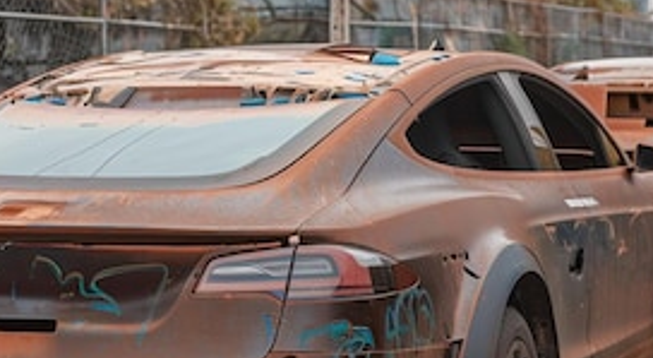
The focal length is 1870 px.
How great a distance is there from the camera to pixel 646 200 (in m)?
7.76

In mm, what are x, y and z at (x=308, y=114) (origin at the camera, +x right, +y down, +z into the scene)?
(-55, -198, 5699)

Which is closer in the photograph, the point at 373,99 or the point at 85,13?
the point at 373,99

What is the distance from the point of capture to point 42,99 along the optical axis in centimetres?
616

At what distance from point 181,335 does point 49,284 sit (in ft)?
1.29

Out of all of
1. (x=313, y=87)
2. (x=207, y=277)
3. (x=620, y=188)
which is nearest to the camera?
(x=207, y=277)

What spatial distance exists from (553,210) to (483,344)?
3.71ft

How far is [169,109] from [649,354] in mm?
2789

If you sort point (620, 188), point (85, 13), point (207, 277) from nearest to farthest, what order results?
point (207, 277) → point (620, 188) → point (85, 13)

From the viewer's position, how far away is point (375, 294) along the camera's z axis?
16.5 feet

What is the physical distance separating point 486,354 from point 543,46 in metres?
33.6

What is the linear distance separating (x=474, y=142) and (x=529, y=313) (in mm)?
782

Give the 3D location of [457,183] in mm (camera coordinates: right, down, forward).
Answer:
(410, 15, 5839)

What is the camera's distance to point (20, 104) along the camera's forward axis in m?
6.14

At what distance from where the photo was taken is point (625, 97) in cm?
1173

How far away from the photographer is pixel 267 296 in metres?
4.93

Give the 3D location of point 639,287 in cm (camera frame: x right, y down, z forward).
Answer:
(126, 44, 751)

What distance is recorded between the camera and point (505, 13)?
120 feet

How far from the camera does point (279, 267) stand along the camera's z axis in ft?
16.3

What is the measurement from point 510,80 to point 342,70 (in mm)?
989

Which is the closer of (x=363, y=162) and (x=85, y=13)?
(x=363, y=162)

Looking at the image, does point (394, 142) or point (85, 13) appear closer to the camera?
point (394, 142)

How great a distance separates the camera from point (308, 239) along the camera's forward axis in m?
5.00
